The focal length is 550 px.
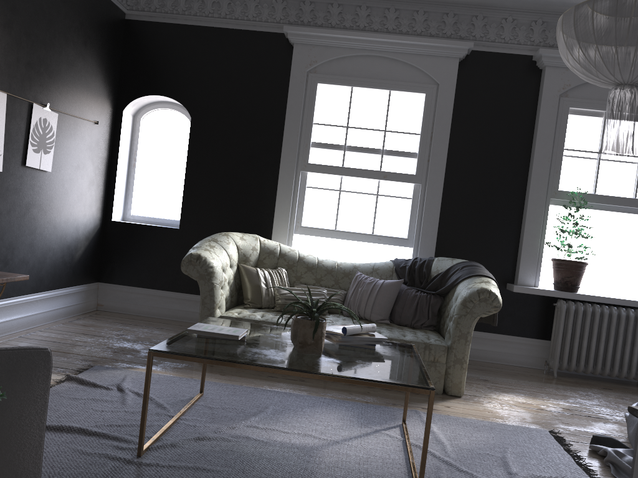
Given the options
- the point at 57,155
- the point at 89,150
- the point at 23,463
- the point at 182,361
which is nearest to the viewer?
the point at 23,463

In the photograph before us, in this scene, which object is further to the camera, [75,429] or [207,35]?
[207,35]

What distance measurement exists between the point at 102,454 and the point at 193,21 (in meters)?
5.21

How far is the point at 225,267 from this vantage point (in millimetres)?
5124

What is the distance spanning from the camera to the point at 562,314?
5816 millimetres

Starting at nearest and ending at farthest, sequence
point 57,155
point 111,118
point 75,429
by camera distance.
point 75,429 → point 57,155 → point 111,118

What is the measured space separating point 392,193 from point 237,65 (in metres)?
2.33

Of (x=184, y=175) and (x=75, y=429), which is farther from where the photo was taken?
(x=184, y=175)

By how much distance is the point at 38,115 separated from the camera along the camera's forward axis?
5.06 m

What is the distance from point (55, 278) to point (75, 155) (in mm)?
1293

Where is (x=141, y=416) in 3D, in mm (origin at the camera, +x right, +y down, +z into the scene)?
(-903, 847, 2814)

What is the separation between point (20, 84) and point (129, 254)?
7.75 feet

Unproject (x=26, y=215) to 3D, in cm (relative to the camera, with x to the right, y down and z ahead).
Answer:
(-269, -32, 508)

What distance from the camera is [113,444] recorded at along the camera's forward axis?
2921 millimetres

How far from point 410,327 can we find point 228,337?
8.12ft

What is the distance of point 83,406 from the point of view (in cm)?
343

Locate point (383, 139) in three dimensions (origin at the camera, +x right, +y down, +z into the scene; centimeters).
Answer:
(72, -124, 621)

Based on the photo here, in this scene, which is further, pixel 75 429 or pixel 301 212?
pixel 301 212

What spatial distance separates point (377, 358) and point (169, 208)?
4.43 metres

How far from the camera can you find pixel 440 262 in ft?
18.0

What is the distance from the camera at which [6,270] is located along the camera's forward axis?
4.89 m

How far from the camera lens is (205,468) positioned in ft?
9.09

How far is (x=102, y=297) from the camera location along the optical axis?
6.60 m
